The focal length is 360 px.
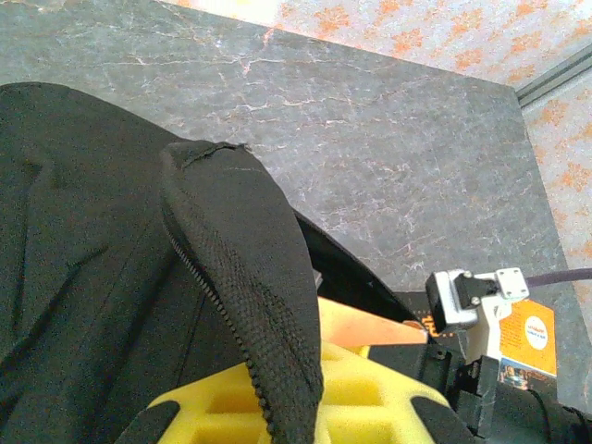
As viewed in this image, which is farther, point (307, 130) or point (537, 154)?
point (537, 154)

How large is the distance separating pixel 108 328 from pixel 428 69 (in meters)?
0.663

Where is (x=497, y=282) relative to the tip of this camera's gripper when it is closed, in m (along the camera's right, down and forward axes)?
(0.140, 0.006, 0.154)

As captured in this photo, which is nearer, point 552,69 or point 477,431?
point 477,431

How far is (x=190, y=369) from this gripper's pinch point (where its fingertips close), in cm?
21.9

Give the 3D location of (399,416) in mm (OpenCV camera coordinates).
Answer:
(17, 31, 58)

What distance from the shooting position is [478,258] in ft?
1.897

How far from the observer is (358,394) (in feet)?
0.235

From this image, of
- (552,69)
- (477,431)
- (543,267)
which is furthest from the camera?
(552,69)

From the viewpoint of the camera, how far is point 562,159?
71.6 centimetres

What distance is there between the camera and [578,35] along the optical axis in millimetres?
632

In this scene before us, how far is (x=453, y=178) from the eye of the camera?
608mm

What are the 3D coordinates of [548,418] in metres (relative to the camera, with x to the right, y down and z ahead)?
(0.150, 0.115, 0.212)

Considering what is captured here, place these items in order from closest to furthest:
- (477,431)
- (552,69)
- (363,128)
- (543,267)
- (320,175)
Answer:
(477,431) < (320,175) < (363,128) < (543,267) < (552,69)

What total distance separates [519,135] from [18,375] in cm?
84.5

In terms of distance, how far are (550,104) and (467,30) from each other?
0.942 feet

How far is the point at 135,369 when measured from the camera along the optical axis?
10.77 inches

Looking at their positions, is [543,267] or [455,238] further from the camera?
[543,267]

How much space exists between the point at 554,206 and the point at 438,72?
1.164 feet

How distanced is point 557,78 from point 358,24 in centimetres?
44.2

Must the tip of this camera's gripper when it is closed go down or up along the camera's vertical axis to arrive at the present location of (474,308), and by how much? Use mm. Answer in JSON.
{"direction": "down", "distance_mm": 24}

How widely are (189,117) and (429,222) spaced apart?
0.380 metres

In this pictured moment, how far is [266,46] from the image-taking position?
533mm

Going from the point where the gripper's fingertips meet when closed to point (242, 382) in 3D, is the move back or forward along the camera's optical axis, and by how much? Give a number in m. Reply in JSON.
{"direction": "back", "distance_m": 0.022}

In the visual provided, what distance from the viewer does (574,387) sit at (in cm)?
58.2

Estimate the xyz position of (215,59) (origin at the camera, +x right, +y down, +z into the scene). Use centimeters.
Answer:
(-10.4, -22.2, 49.1)

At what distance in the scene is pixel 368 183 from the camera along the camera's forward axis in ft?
1.753
